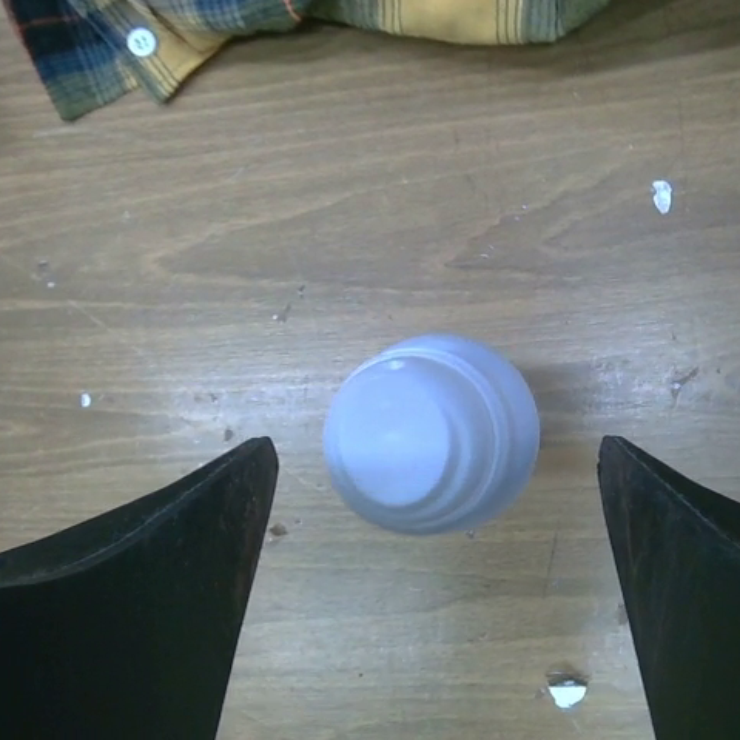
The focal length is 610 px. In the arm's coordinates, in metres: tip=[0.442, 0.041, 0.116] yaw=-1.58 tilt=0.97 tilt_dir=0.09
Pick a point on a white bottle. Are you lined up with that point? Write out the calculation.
White bottle: at (432, 427)
Going straight down, the gripper lands at: (434, 453)
Gap right in the image ≈ 0.011 m
Gap up in the image ≈ 0.005 m
Image right, in the arm's axes = (cos(yaw), sin(yaw)) = (cos(-1.58), sin(-1.58)) = (-0.009, -1.000)
Image up, in the arm's axes = (-sin(yaw), cos(yaw)) = (1.000, -0.009)
Move = gap right × image right + gap up × image up = 0.011 × (-0.009, -1.000) + 0.005 × (1.000, -0.009) = (0.005, -0.011) m
Goal = tip + move = (0.442, 0.041) + (0.005, -0.011) = (0.447, 0.030) m
Length of the move = √(0.005² + (-0.011)²) = 0.012 m
Lined up (within 0.02 m)? 0.012 < 0.02, so yes
